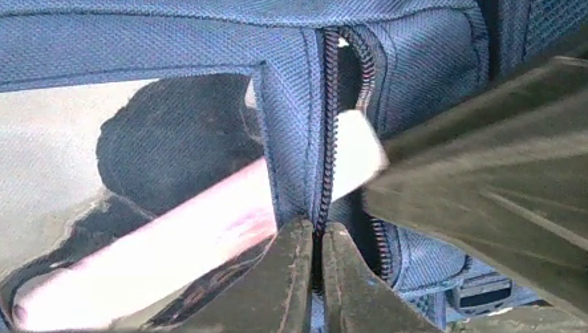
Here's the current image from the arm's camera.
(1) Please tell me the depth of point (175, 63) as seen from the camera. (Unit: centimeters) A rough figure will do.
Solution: 15 cm.
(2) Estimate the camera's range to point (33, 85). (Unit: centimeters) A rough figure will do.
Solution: 15 cm.
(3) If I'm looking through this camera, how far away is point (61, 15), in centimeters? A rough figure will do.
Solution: 15 cm.
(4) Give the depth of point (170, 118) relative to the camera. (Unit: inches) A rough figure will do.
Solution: 6 in.
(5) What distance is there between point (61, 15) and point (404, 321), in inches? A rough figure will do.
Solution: 5 in.
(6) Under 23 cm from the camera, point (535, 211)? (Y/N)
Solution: Y.
